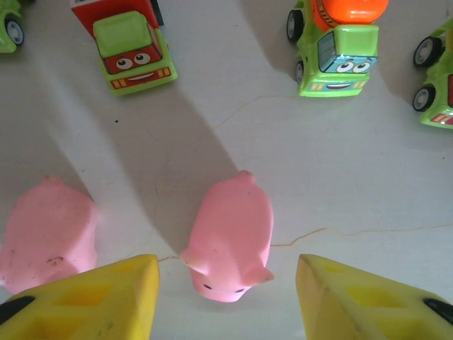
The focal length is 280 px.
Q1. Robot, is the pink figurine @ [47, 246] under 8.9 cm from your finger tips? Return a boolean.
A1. True

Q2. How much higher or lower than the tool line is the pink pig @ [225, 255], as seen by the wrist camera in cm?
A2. Up by 0.3 cm

